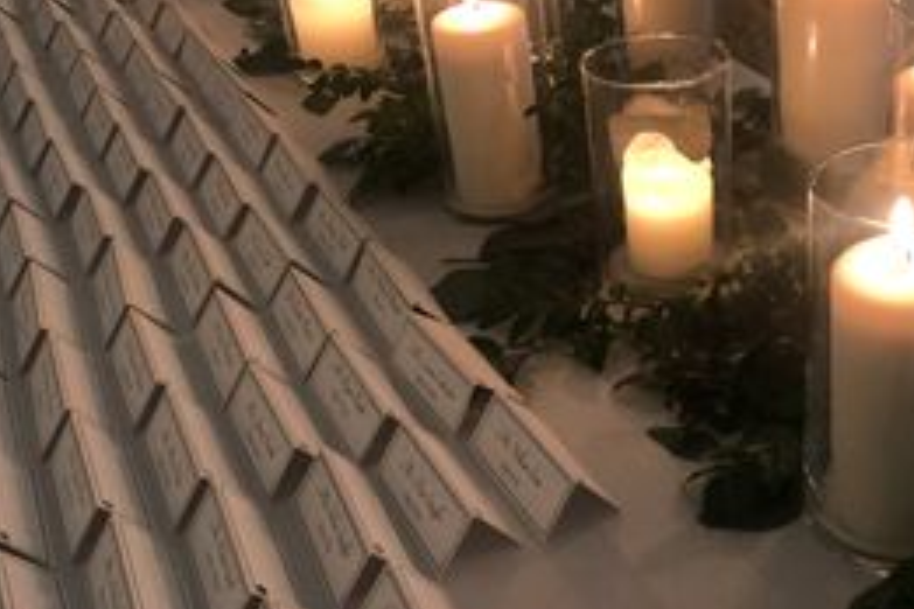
[request] how far is the glass cylinder vase seen at (905,337) from the white pillar candle seen at (901,386) in real life
(Unit: cm)
[reply] 2.4 centimeters
